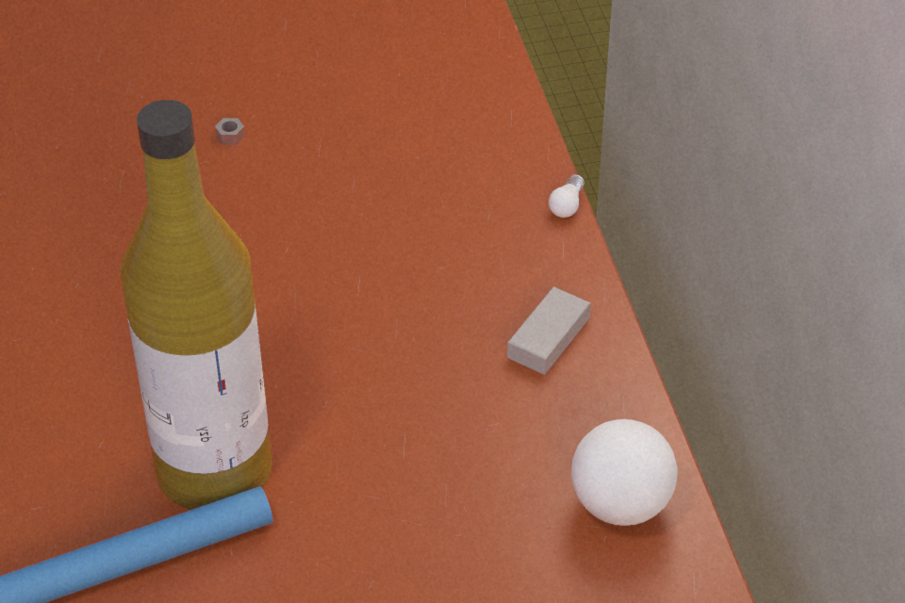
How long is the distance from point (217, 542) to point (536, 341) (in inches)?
10.29

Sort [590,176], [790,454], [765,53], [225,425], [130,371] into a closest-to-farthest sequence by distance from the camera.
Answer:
[225,425] → [130,371] → [765,53] → [790,454] → [590,176]

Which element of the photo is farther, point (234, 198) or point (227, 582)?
point (234, 198)

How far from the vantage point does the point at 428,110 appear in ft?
4.995

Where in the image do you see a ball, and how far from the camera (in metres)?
(624, 472), 1.199 metres

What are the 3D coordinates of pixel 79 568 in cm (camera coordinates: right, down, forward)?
(-22.8, 16.3, 119.3)

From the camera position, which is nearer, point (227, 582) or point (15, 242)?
point (227, 582)

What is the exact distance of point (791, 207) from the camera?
5.311ft

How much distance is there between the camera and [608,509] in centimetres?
120.9

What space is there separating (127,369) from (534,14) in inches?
61.02

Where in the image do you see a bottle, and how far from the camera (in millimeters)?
[193, 326], 1126 millimeters

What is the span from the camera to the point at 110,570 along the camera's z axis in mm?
1200

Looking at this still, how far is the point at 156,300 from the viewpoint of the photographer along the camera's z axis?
111.7cm

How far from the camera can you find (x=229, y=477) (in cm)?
123.2

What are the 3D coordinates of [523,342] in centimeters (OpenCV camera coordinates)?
(4.8, 2.8, 133.0)

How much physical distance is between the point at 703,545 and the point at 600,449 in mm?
95

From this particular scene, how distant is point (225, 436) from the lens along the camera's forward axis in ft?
3.948

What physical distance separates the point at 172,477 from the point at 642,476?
29.6 cm

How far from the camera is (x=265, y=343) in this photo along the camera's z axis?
1.353 meters
